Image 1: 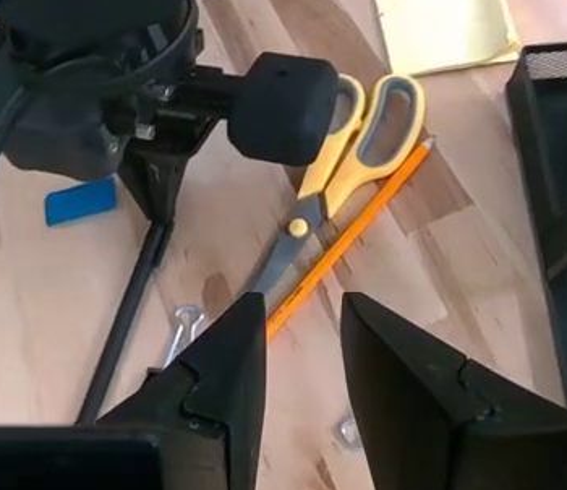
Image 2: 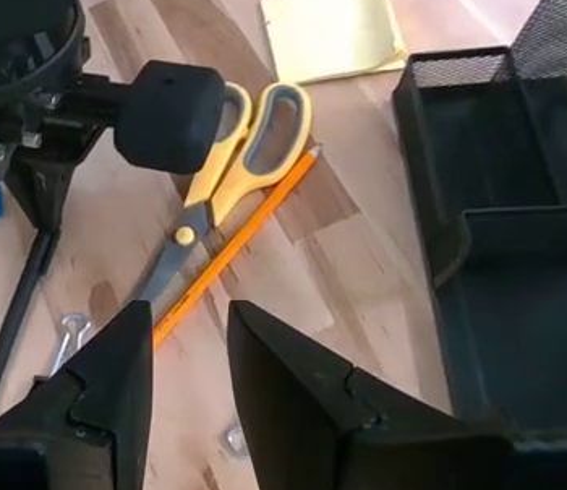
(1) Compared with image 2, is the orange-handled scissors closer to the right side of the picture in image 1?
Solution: yes
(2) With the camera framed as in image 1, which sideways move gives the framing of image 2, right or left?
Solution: right
